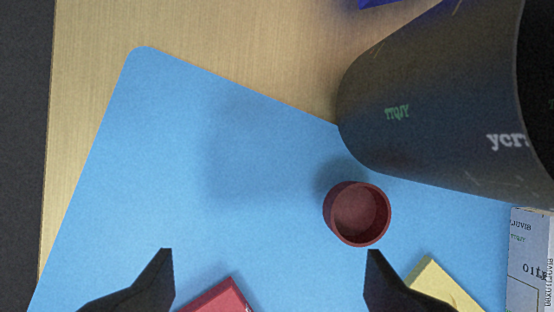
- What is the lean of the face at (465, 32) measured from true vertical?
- 0 deg
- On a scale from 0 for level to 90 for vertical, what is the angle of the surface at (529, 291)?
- 90 deg
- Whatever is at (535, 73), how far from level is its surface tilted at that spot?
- 89 deg
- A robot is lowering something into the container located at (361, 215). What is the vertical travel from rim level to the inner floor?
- 1.4cm
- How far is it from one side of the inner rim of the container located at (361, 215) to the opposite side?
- 3.7cm
